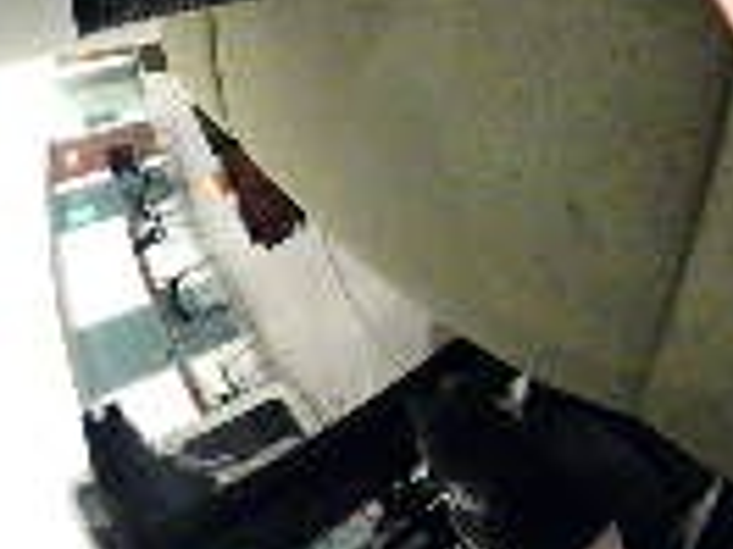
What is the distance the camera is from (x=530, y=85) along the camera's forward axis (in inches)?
5.41

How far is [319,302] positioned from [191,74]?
1502 millimetres

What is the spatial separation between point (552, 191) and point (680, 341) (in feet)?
0.270

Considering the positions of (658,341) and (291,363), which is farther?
(291,363)

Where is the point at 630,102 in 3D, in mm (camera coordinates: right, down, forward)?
(84, -52, 108)

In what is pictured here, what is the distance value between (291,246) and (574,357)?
6.508 feet

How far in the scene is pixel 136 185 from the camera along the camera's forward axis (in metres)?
5.503

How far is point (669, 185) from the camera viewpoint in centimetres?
11.3

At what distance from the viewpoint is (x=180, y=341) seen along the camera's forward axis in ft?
16.994

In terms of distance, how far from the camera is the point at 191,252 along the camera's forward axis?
6172mm

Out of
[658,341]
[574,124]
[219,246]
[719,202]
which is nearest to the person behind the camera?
[719,202]

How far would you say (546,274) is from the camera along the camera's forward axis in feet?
0.599

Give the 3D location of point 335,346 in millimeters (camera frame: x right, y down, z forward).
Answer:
(-155, 355, 2213)

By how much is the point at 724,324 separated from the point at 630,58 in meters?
0.105

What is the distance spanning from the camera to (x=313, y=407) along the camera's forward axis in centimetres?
367.1

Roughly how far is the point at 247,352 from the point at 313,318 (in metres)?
3.028

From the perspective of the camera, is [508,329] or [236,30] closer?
[508,329]

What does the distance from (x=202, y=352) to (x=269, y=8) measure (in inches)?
213.42

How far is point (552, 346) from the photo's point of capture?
8.22 inches

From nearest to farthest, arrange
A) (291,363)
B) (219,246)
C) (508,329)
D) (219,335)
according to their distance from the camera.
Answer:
(508,329)
(291,363)
(219,246)
(219,335)

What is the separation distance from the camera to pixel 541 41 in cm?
12.3

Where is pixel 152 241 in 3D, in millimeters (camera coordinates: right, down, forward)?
(-2750, -251, 5470)

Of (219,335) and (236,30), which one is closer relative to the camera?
(236,30)
